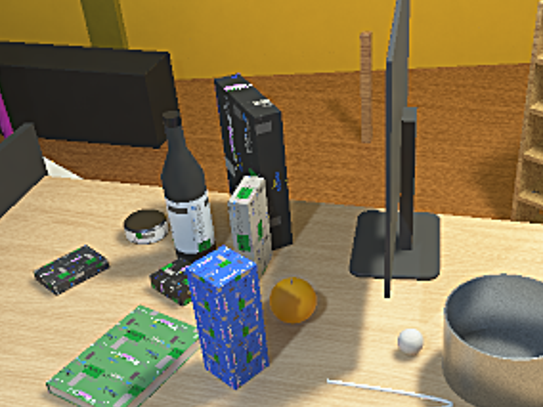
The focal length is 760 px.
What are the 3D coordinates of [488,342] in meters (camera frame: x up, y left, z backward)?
(-0.229, -0.357, -1.205)

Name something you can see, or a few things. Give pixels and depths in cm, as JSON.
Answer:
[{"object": "bottle", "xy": [186, 195], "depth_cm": 136.7}, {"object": "box", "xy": [228, 316], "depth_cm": 110.2}]

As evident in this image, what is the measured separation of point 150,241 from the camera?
1533 mm

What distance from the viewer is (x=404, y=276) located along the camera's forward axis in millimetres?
1367

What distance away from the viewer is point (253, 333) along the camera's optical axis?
1.156 m

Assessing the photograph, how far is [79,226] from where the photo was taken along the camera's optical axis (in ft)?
5.304

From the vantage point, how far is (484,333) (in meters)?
1.225

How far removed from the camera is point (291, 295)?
4.121 feet

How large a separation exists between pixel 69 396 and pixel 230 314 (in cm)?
29.4

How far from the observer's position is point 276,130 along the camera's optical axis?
53.64 inches

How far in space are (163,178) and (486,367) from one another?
65.3cm

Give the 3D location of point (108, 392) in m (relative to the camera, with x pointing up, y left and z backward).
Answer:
(-0.290, 0.248, -1.168)

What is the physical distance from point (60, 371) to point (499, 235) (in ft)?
2.772

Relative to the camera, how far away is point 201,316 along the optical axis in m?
1.145

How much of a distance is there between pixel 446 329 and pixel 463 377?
76 mm
